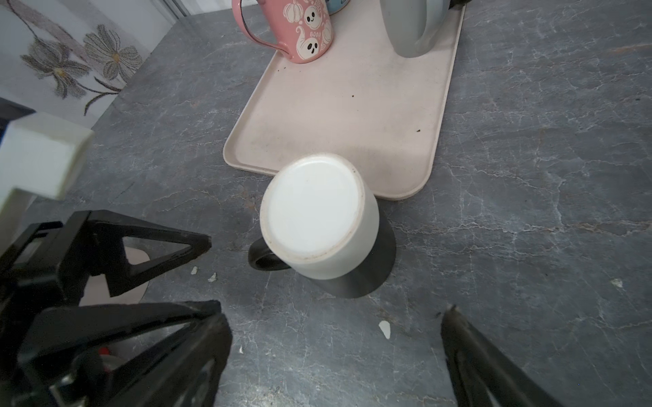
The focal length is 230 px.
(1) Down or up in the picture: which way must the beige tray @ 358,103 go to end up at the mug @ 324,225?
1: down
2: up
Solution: 1
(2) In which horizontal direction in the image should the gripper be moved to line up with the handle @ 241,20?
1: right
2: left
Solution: 2
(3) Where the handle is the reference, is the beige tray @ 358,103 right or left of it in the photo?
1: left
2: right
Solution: 2
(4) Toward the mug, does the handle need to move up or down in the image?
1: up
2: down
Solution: 2
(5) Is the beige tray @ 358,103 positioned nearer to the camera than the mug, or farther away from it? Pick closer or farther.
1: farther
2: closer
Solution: 1
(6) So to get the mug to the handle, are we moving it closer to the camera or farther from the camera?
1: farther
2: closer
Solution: 1
